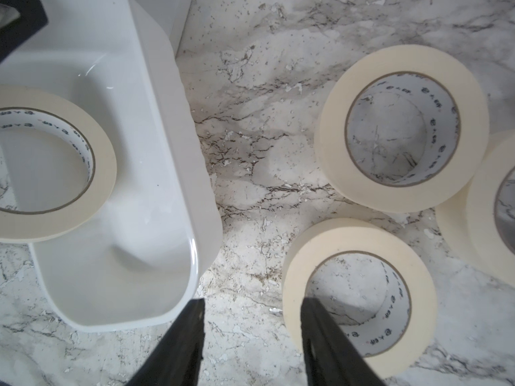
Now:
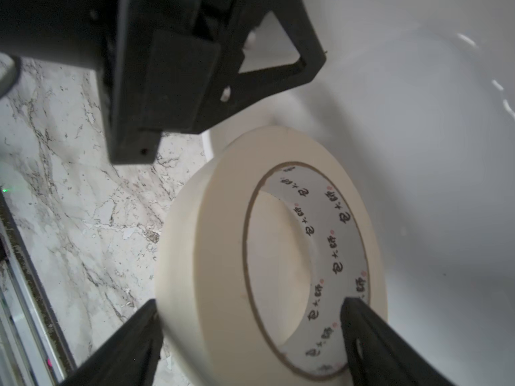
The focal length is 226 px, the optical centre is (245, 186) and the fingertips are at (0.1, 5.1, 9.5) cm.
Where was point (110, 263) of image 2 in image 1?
[22, 306]
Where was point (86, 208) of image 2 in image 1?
out of view
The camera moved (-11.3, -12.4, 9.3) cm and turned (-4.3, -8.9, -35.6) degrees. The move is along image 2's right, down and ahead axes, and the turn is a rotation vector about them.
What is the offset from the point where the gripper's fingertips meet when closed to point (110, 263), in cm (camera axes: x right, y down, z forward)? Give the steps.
Same point in image 1: (22, 306)
Lens distortion: small
With the camera's turn undone = (22, 306) rotated by (4.3, 8.9, 35.6) degrees = (65, 153)
Parallax in y = 153 − 263 = -110 px
Pixels from centre = 153 − 186 = -33 px
Depth = (focal length × move down − pixels from centre × move ahead) / parallax = (226 × (-12.4) − (-33) × 9.3) / (-110) = (-2802.4 − (-306.9)) / (-110) = -2495.5 / (-110) = 22.7 cm
Right of the camera ≈ -13.7 cm
Down from the camera ≈ 7.2 cm
From the fingertips = (right, down, depth) − fingertips = (-13.7, 7.2, 22.7) − (0.1, 5.1, 9.5) = (-13.8, 2.1, 13.2) cm
Would closing now pinch that exact spot? no
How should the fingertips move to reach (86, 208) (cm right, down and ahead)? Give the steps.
Same point in image 1: out of view, so can't triangulate
Estimated depth ≈ 23.0 cm
Right of the camera ≈ -16.3 cm
Down from the camera ≈ 2.1 cm
From the fingertips = (right, down, depth) − fingertips = (-16.3, 2.1, 23.0) − (0.1, 5.1, 9.5) = (-16.4, -3.0, 13.5) cm
Would closing now pinch that exact spot? no
